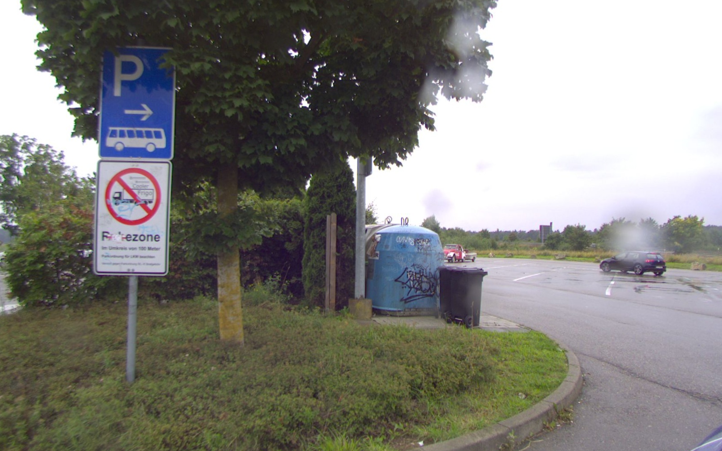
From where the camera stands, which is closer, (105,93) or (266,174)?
(105,93)

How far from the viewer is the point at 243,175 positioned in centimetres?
489

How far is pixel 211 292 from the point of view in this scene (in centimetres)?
823

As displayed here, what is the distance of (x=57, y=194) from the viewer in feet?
10.4

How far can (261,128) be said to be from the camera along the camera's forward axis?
3914 mm

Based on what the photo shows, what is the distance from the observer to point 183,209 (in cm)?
508

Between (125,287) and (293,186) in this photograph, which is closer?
(293,186)

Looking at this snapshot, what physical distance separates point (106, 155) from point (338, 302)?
5486mm

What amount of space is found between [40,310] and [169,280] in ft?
6.39

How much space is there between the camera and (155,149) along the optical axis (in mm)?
3553

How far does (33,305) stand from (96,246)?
4604 millimetres

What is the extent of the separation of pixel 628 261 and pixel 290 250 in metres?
27.7

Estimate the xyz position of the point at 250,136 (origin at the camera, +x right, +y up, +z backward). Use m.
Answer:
(-1.04, 0.80, -4.13)

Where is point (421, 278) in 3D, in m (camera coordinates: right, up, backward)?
(1.08, -0.92, -8.02)

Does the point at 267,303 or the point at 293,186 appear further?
the point at 267,303

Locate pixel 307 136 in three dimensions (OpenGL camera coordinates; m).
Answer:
(-0.51, 0.80, -4.18)

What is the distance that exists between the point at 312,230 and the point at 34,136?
217 inches

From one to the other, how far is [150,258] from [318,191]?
505cm

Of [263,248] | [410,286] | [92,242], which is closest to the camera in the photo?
[92,242]

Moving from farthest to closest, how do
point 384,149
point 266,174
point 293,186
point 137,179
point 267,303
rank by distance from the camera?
point 267,303 → point 384,149 → point 293,186 → point 266,174 → point 137,179

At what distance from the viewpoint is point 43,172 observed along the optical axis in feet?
10.4

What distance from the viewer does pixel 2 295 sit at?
603 centimetres

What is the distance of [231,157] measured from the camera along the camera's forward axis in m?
4.05
